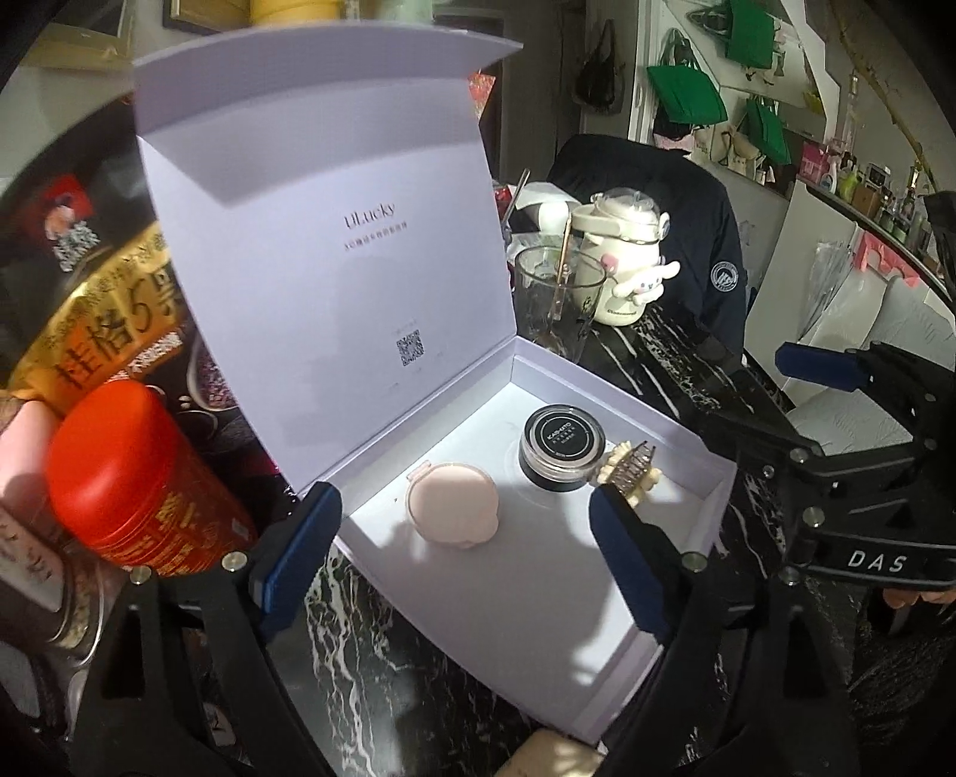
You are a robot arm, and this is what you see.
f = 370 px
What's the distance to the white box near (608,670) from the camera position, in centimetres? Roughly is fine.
around 16 centimetres
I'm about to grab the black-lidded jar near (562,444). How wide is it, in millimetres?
around 60 millimetres
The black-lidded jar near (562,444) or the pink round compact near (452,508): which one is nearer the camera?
the pink round compact
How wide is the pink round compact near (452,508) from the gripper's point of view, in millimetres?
around 58 millimetres
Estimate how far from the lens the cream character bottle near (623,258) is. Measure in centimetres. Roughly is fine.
around 35 centimetres
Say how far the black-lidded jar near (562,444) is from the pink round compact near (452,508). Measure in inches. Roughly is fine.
around 4 inches
